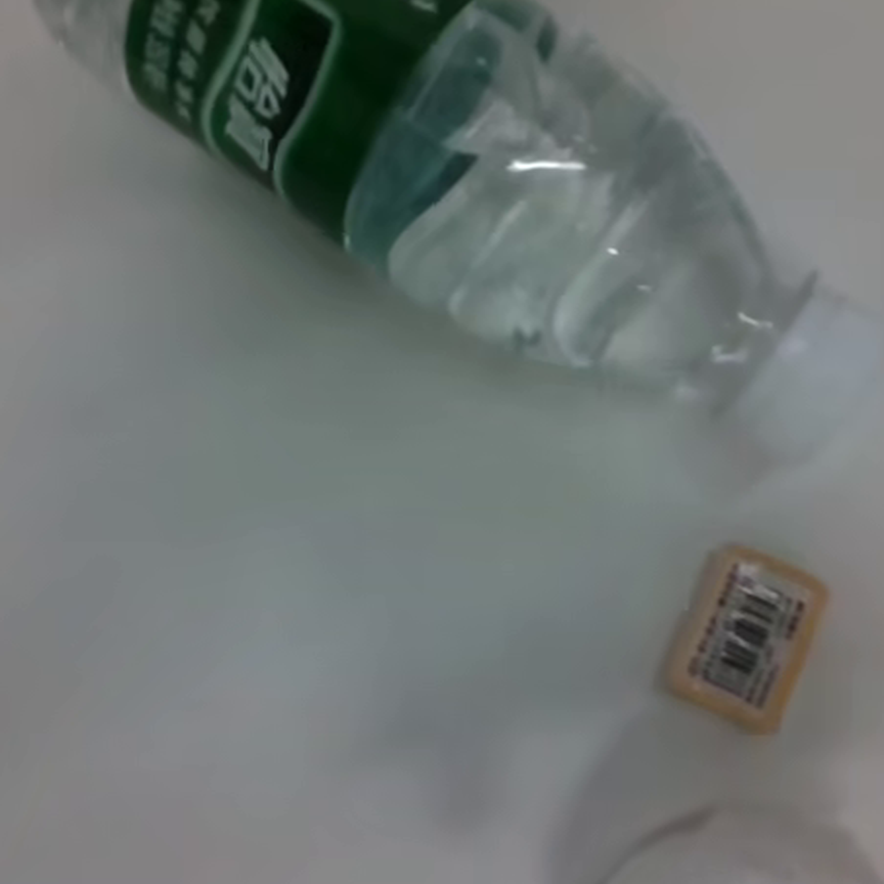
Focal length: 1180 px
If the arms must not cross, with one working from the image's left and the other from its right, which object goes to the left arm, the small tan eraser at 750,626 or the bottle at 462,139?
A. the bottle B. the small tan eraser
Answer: A. the bottle
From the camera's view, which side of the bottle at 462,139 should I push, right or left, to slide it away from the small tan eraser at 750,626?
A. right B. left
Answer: A. right
